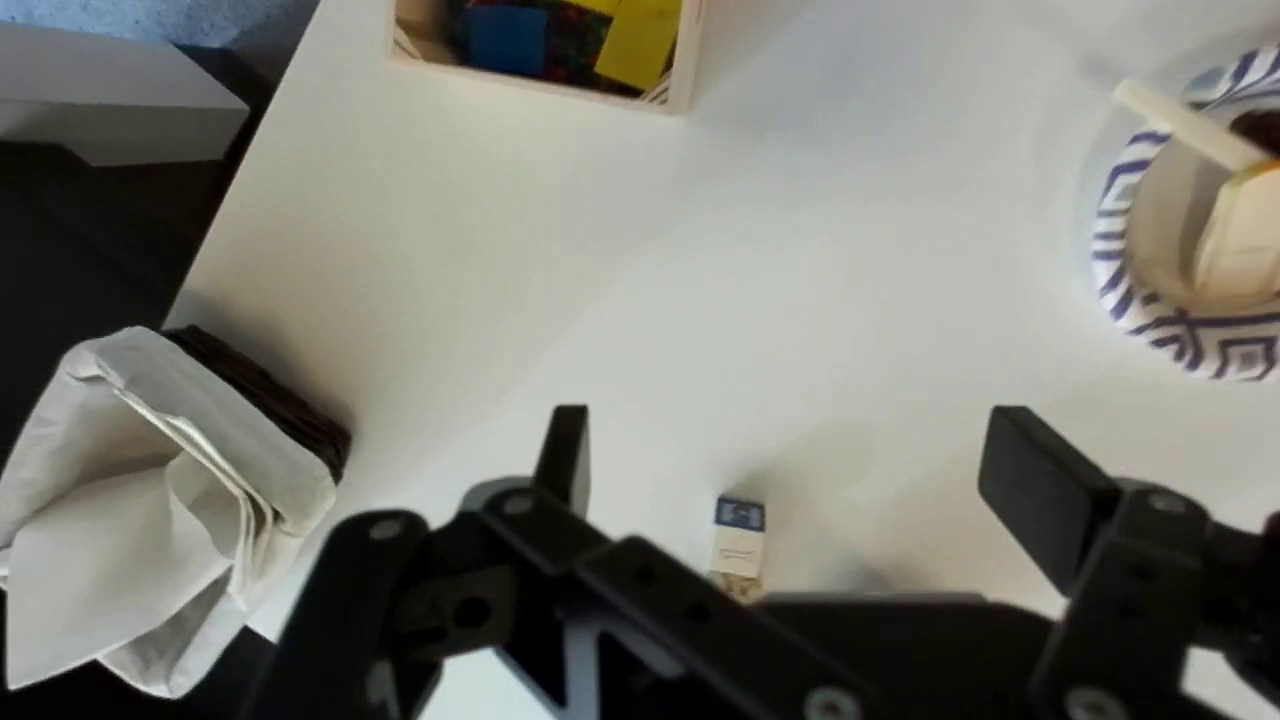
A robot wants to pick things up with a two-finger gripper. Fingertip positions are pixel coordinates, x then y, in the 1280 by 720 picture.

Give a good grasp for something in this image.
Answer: [[695, 542], [779, 545]]

